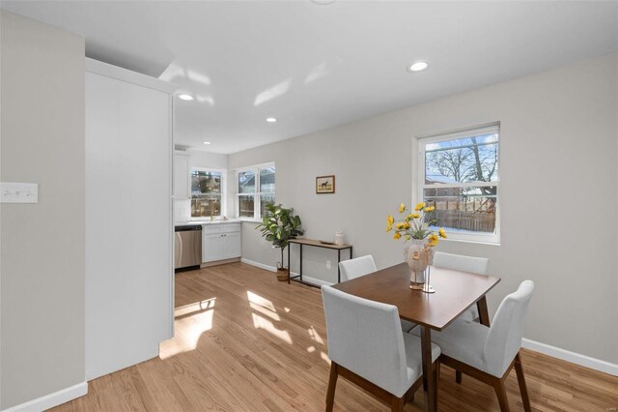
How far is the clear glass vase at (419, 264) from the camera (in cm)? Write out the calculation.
Edges: (418, 239), (420, 289)
Actual size ≈ 33.6 cm
Size in the image = √((420 − 418)² + (289 − 239)²) = 50 px
Focal length ≈ 280 px
Depth = focal length × actual size / size in the image = 280 × 33.6 / 50 = 188.2 cm
